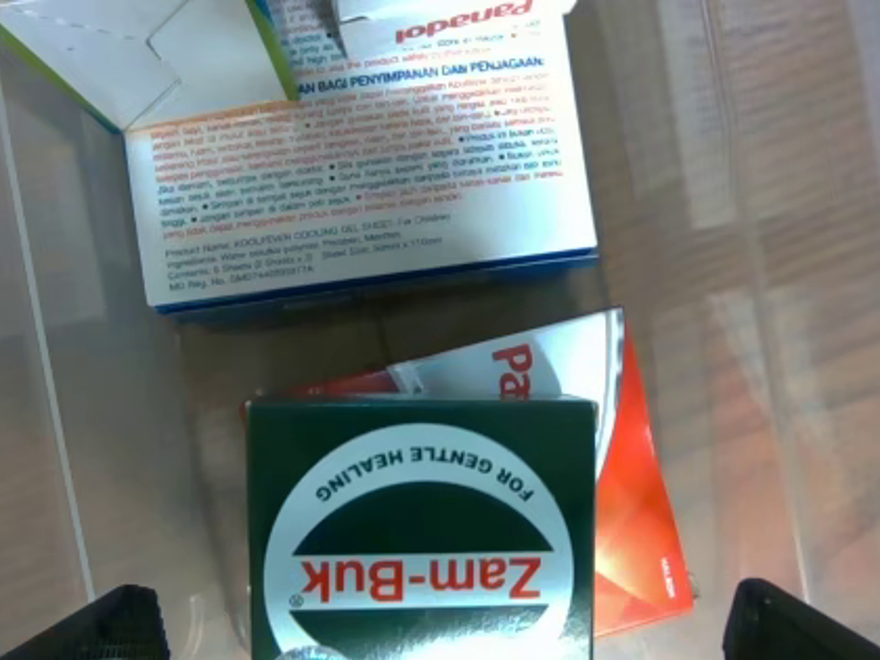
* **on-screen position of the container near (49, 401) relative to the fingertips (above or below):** above
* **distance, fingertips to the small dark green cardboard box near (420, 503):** 2.9 centimeters
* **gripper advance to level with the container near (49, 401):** 8.3 centimeters
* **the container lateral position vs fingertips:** left: 9.7 centimeters
